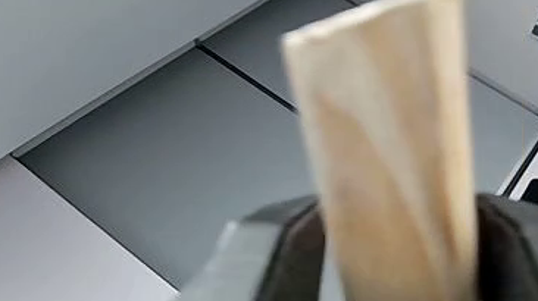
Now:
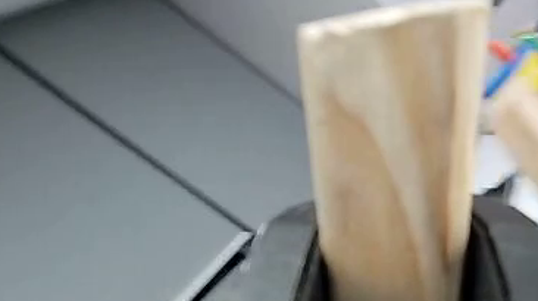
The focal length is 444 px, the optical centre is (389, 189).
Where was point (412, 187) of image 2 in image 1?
moved
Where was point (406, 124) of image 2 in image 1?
moved
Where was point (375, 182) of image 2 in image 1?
moved
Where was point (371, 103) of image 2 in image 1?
moved
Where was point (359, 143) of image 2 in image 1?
moved
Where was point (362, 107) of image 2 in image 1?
moved
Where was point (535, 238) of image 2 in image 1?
on the gripper
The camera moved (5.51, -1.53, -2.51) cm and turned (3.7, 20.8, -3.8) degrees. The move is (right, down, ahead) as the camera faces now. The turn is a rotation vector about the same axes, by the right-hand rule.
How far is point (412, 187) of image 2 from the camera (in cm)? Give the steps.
Match in image 1: it moved, so can't triangulate
Depth: about 6.6 cm
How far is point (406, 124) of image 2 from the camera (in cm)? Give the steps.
Match in image 1: it moved, so can't triangulate
Depth: about 6.4 cm
